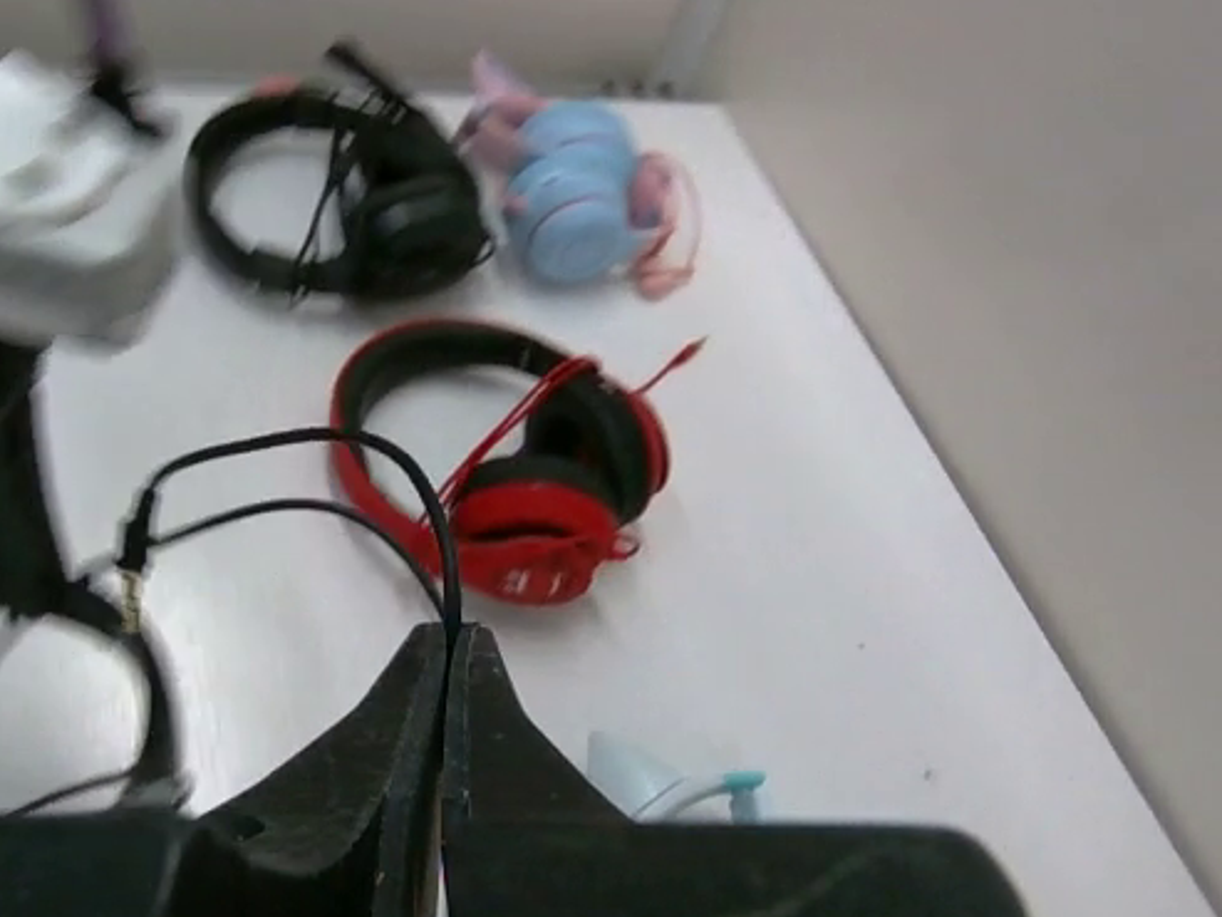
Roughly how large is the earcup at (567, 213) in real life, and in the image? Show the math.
Physical size ≈ 8.0 cm
Endpoints: (551, 156), (587, 278)
Size in pixels = √((587 − 551)² + (278 − 156)²) = 127 px
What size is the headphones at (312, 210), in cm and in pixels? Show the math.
Physical size ≈ 16.3 cm
Endpoints: (220, 264), (445, 134)
Size in pixels = √((445 − 220)² + (264 − 134)²) = 260 px
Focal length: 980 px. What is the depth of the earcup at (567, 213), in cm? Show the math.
Distance = focal length × physical size ÷ size in pixels = 980 × 8.0 ÷ 127 = 61.7 cm
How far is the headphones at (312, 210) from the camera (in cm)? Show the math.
Distance = focal length × physical size ÷ size in pixels = 980 × 16.3 ÷ 260 = 61.4 cm
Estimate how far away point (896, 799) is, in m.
0.538
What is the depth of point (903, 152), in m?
0.680
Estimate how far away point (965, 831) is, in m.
0.540
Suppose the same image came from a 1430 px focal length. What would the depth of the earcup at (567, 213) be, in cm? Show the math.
Distance = focal length × physical size ÷ size in pixels = 1430 × 8.0 ÷ 127 = 90.1 cm
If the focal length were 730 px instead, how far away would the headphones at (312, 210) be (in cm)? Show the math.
Distance = focal length × physical size ÷ size in pixels = 730 × 16.3 ÷ 260 = 45.8 cm
